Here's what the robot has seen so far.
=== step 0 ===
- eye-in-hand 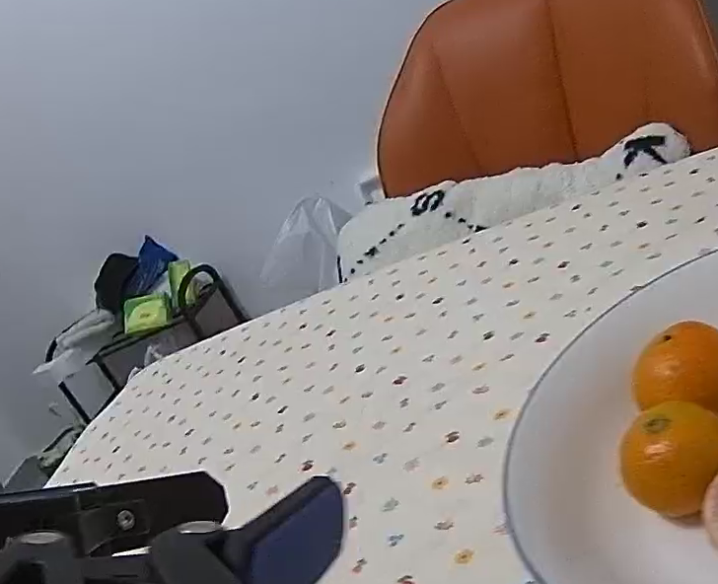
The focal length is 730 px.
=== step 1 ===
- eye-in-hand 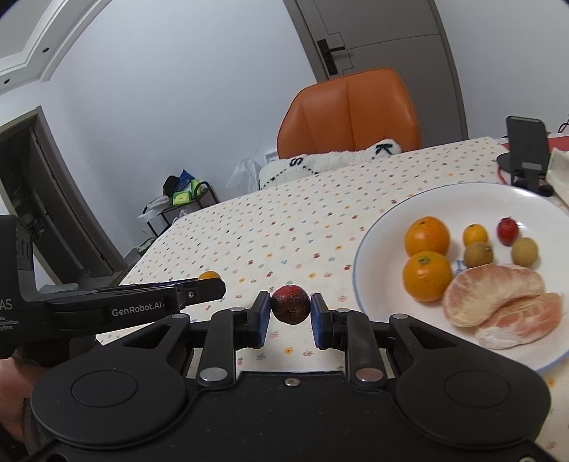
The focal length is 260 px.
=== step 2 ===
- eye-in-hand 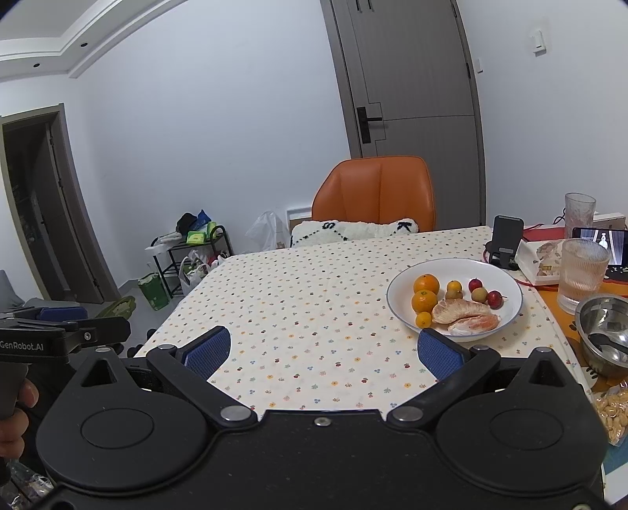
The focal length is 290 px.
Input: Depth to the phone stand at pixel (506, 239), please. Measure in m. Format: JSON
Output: {"result_m": 0.49}
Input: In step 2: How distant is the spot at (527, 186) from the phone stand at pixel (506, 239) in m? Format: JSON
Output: {"result_m": 0.94}
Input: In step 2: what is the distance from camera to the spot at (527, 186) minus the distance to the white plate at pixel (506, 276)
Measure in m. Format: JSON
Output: {"result_m": 0.74}
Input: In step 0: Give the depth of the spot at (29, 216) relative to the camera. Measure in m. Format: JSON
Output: {"result_m": 2.18}
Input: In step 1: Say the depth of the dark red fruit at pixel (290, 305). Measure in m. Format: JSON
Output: {"result_m": 0.13}
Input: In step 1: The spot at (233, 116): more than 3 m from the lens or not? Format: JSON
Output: {"result": false}
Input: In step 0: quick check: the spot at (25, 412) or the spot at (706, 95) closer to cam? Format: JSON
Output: {"result": "spot at (706, 95)"}
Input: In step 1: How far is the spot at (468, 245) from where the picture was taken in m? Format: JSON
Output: {"result_m": 0.19}
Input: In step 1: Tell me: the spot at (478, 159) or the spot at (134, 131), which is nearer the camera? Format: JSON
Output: {"result": "spot at (478, 159)"}
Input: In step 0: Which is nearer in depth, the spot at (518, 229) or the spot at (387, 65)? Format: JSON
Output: {"result": "spot at (518, 229)"}
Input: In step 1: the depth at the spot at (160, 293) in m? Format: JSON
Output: {"result_m": 0.14}
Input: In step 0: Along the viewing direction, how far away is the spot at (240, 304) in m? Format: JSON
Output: {"result_m": 2.13}
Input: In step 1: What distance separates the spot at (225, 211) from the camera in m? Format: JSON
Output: {"result_m": 0.52}
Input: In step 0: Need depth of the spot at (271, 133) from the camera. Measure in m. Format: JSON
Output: {"result_m": 1.87}
